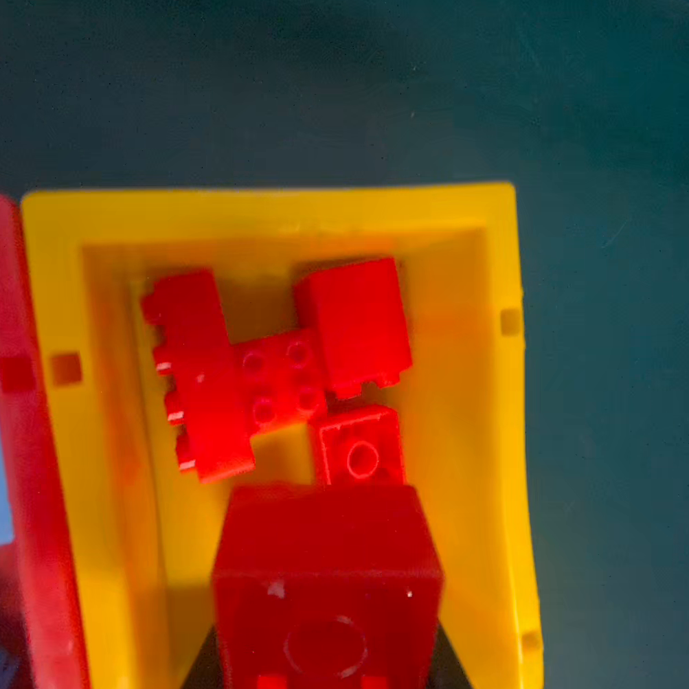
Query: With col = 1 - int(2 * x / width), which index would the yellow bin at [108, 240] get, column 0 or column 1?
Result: Column 1
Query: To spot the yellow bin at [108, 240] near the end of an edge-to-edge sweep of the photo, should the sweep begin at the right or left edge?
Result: Right
